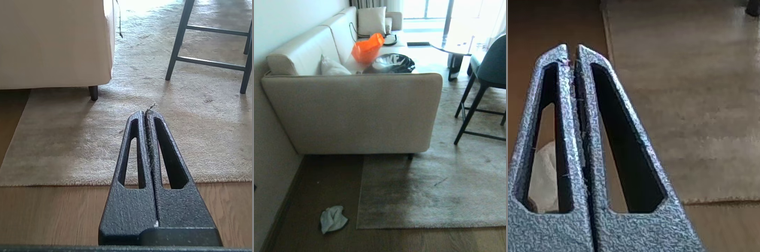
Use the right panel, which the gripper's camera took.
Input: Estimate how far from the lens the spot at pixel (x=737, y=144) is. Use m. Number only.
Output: 0.949
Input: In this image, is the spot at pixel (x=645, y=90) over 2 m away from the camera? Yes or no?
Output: no
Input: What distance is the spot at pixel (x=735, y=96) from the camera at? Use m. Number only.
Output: 1.013
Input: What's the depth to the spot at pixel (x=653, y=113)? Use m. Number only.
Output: 0.961
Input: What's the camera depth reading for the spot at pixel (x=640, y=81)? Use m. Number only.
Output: 1.006
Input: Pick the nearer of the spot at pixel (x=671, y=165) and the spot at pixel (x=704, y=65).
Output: spot at pixel (x=671, y=165)
